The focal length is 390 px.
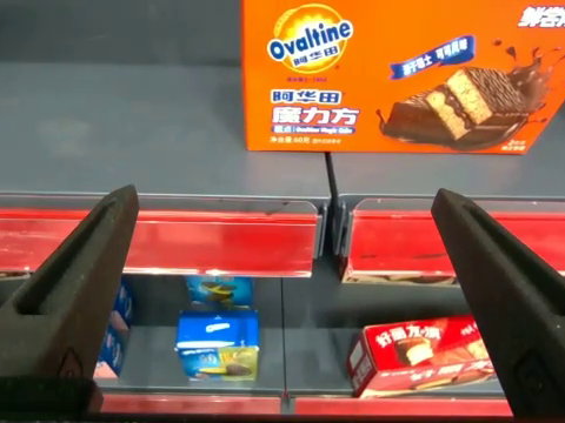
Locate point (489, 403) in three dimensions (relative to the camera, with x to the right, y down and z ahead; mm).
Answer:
(284, 266, 548)

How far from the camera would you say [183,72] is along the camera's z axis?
0.964 ft

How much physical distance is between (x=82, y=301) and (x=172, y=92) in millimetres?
227

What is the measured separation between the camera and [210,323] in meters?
0.476

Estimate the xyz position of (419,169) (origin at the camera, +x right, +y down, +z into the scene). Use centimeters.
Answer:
(8.1, -2.5, 23.6)

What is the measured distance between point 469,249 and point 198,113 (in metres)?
0.206

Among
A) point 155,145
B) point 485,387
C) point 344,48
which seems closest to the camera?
point 344,48

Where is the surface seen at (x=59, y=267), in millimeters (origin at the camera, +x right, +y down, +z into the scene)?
(-51, 13, 84)

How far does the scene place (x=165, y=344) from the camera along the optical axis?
1.842 feet

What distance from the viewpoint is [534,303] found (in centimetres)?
8.3

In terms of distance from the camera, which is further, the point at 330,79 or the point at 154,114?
the point at 154,114

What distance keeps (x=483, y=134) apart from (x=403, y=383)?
0.389 metres

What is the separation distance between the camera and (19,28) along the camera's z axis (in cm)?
32.4

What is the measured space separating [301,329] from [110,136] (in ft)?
1.471

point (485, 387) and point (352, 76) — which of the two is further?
point (485, 387)

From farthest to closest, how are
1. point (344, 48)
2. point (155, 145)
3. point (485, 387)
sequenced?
point (485, 387)
point (155, 145)
point (344, 48)

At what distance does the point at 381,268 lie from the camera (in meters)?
0.237

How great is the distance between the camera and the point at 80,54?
30.4 centimetres

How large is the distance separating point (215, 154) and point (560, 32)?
0.186 metres

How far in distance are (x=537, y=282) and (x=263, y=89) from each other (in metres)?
0.158

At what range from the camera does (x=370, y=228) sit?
221mm

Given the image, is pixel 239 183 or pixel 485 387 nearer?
pixel 239 183

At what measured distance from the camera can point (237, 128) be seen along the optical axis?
25.5 cm
